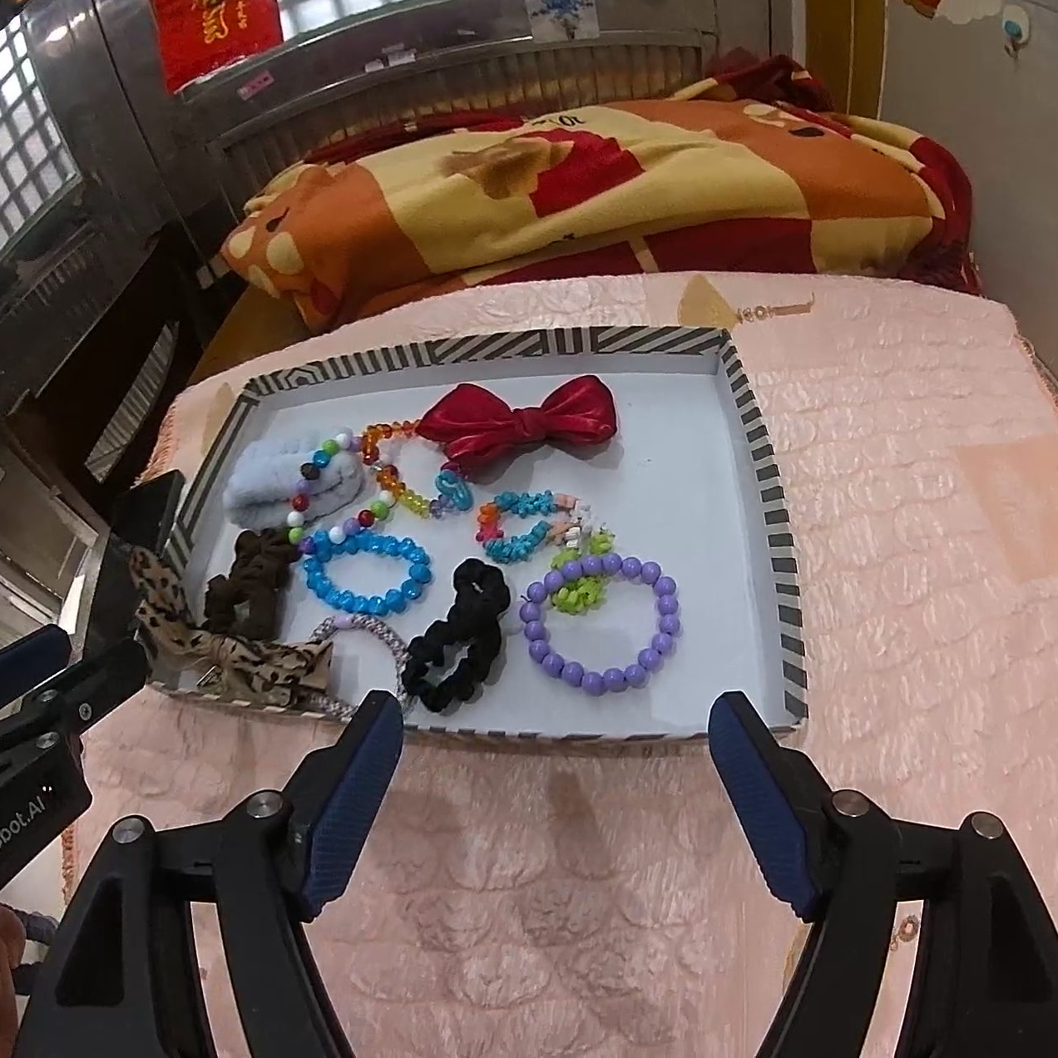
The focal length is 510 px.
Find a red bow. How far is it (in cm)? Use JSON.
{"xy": [471, 421], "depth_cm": 26.9}
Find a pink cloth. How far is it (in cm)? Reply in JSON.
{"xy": [559, 906], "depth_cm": 17.1}
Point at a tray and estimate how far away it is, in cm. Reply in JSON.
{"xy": [689, 489], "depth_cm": 25.5}
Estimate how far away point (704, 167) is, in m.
0.269
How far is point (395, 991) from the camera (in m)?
0.154
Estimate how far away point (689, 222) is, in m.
0.307
